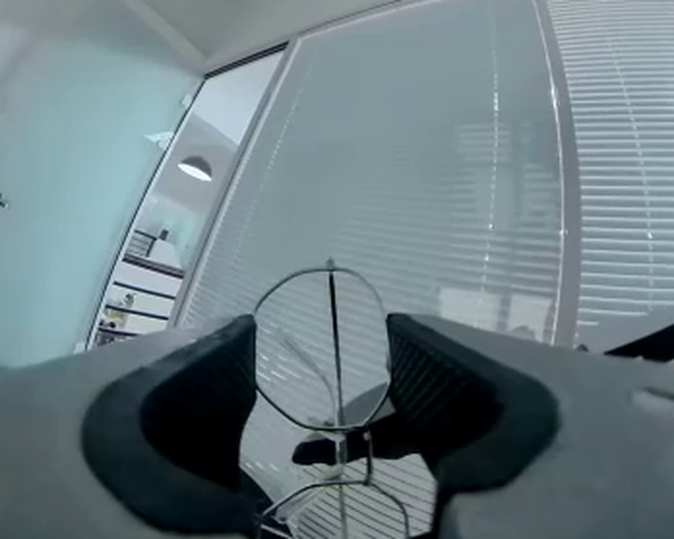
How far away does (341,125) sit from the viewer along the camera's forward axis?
35.63 inches

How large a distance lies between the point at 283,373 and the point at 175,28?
7.803 feet

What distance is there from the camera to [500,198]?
2.014ft

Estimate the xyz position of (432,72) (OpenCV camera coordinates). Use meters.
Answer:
(0.320, -0.609, 0.765)

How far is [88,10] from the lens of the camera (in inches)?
38.45

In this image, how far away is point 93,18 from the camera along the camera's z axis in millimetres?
1029

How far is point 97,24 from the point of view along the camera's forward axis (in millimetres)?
1064

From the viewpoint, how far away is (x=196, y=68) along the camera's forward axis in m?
1.731

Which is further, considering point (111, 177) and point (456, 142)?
point (111, 177)

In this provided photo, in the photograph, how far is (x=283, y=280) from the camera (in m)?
0.845

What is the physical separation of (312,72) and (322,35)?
0.281m

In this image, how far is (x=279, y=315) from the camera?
0.848 m

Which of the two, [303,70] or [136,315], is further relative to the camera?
[136,315]

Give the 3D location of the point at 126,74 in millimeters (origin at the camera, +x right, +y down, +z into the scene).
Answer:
(-1403, -1184, 1354)

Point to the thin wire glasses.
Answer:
(330,349)

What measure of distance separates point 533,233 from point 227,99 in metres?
2.115

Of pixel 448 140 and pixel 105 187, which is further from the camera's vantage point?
pixel 105 187

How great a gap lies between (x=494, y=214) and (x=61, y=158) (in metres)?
2.116
